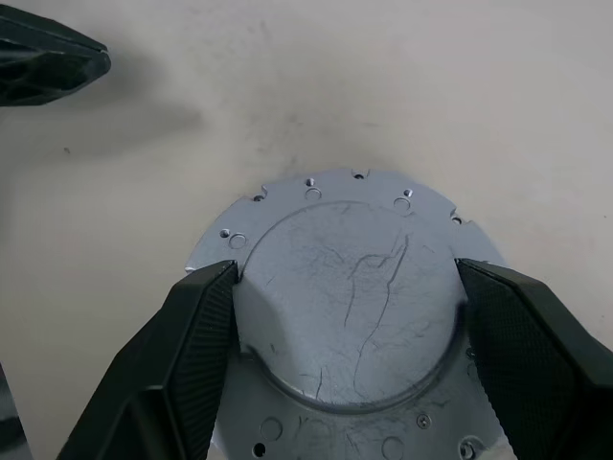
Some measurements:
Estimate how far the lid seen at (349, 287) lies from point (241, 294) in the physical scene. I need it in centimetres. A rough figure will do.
Around 3cm.
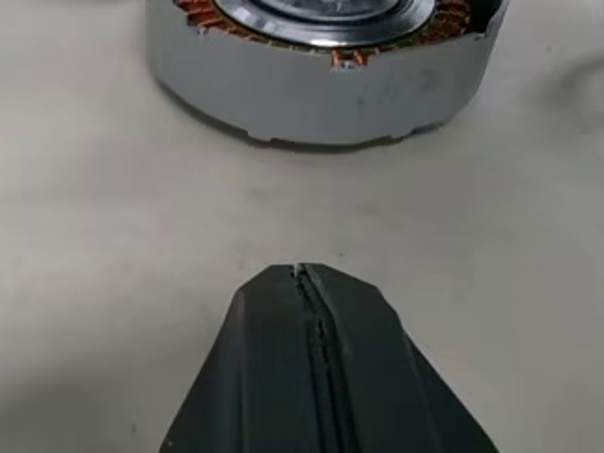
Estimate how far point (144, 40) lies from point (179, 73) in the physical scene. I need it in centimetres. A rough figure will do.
Around 4cm.
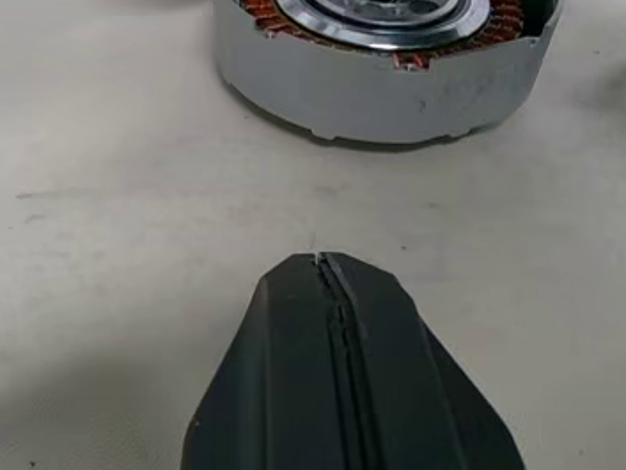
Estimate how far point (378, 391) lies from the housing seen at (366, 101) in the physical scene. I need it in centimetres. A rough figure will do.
Around 11cm.
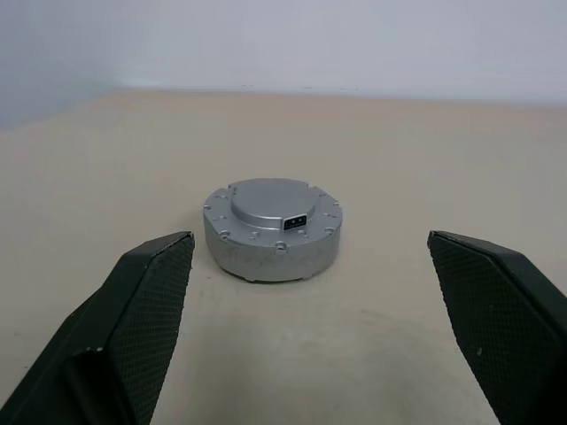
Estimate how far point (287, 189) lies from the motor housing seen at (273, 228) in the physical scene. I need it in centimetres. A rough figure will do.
Around 4cm.
